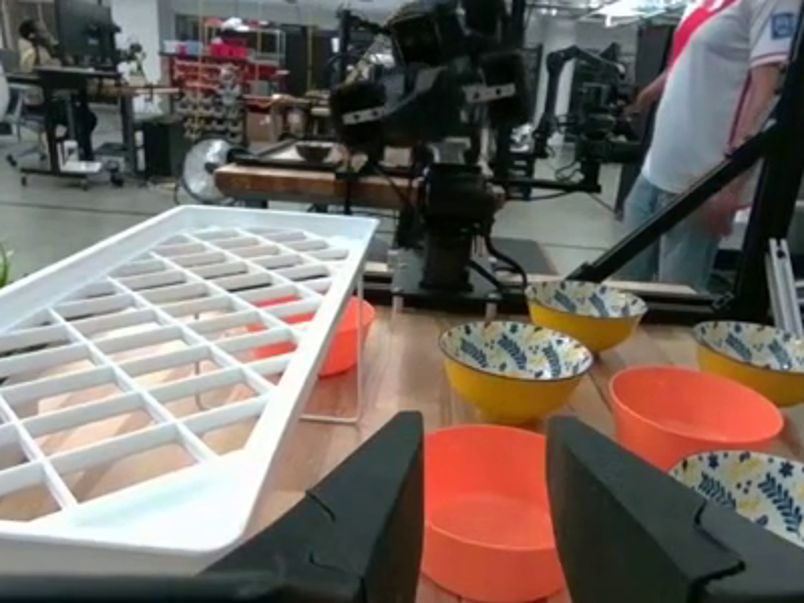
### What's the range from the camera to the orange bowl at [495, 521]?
388 mm from the camera.

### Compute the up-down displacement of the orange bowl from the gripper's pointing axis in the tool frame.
182 mm down in the tool frame.

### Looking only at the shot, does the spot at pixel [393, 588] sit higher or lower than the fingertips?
In the shot, the spot at pixel [393, 588] appears lower than the fingertips.

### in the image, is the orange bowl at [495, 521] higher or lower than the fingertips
In the image, the orange bowl at [495, 521] appears lower than the fingertips.

